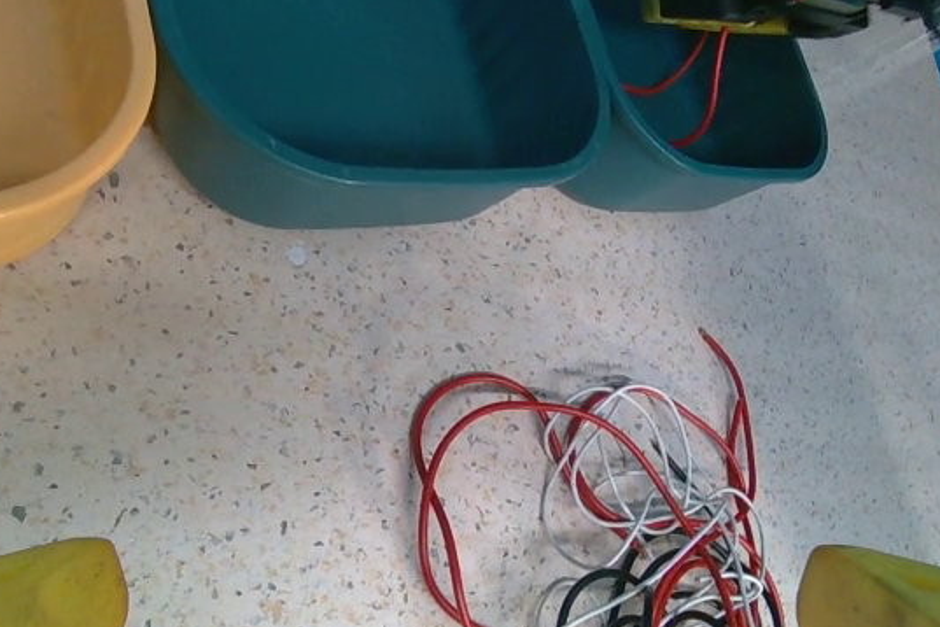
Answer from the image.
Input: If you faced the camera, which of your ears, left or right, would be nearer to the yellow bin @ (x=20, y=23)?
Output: right
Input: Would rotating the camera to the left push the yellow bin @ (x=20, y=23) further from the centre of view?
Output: no
